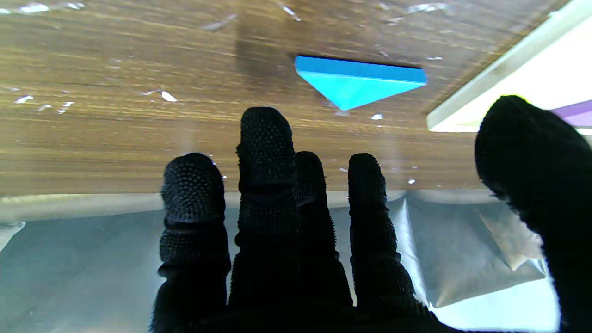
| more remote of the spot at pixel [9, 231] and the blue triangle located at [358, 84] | spot at pixel [9, 231] |
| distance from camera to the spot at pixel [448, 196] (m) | 0.530 |
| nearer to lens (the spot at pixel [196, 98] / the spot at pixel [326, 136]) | spot at pixel [196, 98] |
